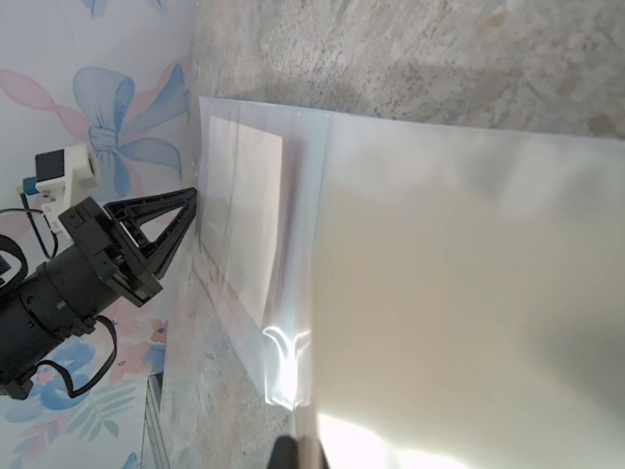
| pixel 13,219 depth value | 46 cm |
| pixel 133,432 z-depth | 66 cm |
| pixel 337,22 distance to camera | 20 cm |
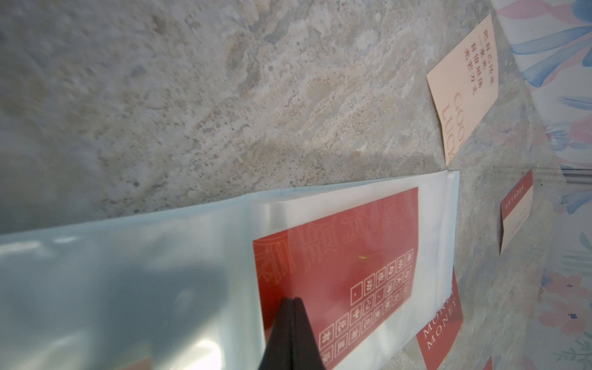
| pixel 480,224 depth value | 29 cm |
| pixel 528,217 z-depth | 41 cm |
| pixel 142,146 distance to camera | 9 cm |
